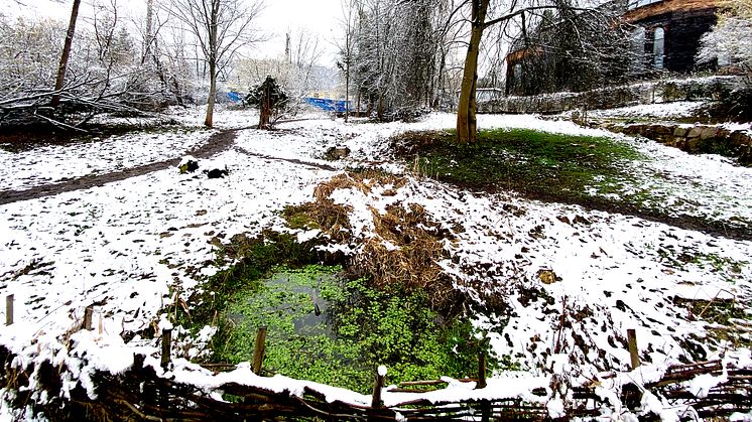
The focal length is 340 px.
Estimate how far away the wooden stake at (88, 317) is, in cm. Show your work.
Edge pixels: (89, 305), (86, 330)
Actual size ~ 14.8 cm
Size in the image = sqrt((89 - 86)**2 + (330 - 305)**2) = 25 px
Depth = focal length * actual size / size in the image = 340 * 14.8 / 25 = 201.3 cm
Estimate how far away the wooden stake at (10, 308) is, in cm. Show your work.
Edge pixels: (9, 294), (9, 325)
Actual size ~ 18.8 cm
Size in the image = 325 - 294 = 31 px
Depth = focal length * actual size / size in the image = 340 * 18.8 / 31 = 206.2 cm
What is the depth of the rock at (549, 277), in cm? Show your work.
Edge pixels: (537, 277), (560, 277)
Actual size ~ 31.4 cm
Size in the image = 560 - 537 = 23 px
Depth = focal length * actual size / size in the image = 340 * 31.4 / 23 = 464.2 cm
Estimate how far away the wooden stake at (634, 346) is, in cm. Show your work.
Edge pixels: (630, 328), (635, 368)
Actual size ~ 22.5 cm
Size in the image = sqrt((635 - 630)**2 + (368 - 328)**2) = 40 px
Depth = focal length * actual size / size in the image = 340 * 22.5 / 40 = 191.2 cm
